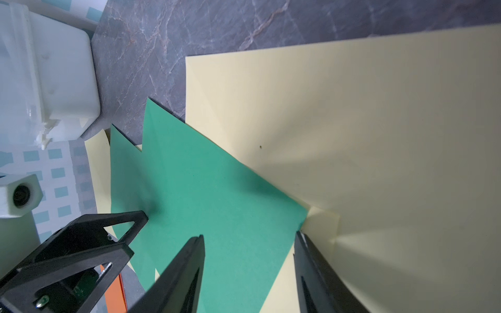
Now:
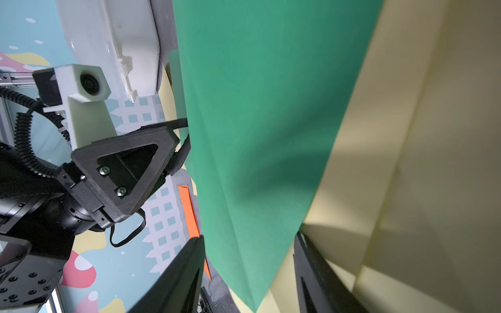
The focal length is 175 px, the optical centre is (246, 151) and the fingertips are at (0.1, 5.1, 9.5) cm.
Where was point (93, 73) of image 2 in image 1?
[27, 184]
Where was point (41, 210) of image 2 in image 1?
out of view
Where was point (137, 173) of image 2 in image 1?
[80, 293]
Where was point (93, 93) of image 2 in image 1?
[22, 204]
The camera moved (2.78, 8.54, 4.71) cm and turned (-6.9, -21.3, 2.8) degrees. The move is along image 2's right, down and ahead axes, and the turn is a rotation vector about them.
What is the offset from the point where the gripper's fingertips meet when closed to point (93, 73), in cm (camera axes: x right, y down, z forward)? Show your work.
In image 1: (27, 184)
Lens distortion: small, but non-square pixels can throw off triangulation
Depth ~ 17.6 cm
Right of the camera ~ -15.5 cm
Down from the camera ~ -7.3 cm
From the fingertips = (right, down, depth) - fingertips = (-15.5, -7.3, 17.6) - (0.1, 5.1, 9.5) = (-15.6, -12.4, 8.1) cm
Between the fingers? no
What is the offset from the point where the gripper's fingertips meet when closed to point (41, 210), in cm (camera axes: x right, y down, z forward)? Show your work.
In image 1: out of view, so can't triangulate
Depth ~ 19.9 cm
Right of the camera ~ -23.4 cm
Down from the camera ~ 6.3 cm
From the fingertips = (right, down, depth) - fingertips = (-23.4, 6.3, 19.9) - (0.1, 5.1, 9.5) = (-23.5, 1.2, 10.4) cm
Between the fingers? no
